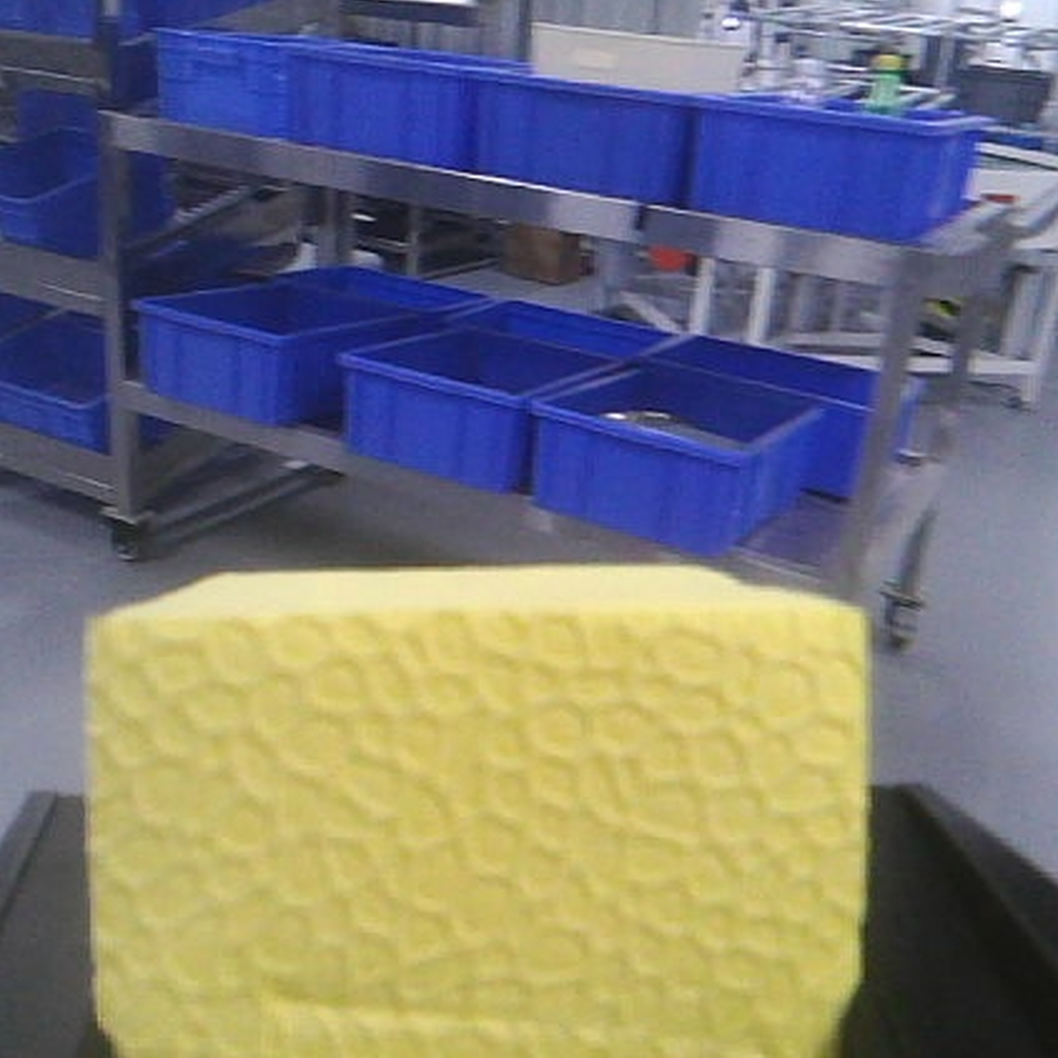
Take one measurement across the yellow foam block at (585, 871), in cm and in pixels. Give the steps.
Physical size ~ 5.3 cm
Opposite edges: (89, 871), (866, 871)
Size in pixels = 866 - 89 = 777 px
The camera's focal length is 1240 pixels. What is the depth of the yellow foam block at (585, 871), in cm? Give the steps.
Depth = focal length * physical size / size in pixels = 1240 * 5.3 / 777 = 8.5 cm
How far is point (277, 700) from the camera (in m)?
0.081
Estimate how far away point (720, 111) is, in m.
1.807
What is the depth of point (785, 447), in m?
2.004
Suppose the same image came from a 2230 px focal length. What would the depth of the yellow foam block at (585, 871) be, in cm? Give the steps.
Depth = focal length * physical size / size in pixels = 2230 * 5.3 / 777 = 15.2 cm
